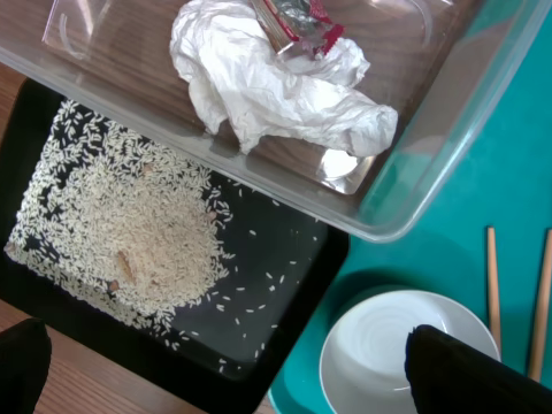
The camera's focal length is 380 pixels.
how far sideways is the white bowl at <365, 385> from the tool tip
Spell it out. right by eleven centimetres
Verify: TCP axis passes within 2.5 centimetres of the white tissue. no
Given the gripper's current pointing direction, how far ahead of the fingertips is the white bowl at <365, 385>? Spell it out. fourteen centimetres
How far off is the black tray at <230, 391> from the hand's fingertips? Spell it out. twenty-six centimetres
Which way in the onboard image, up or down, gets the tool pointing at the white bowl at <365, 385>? down
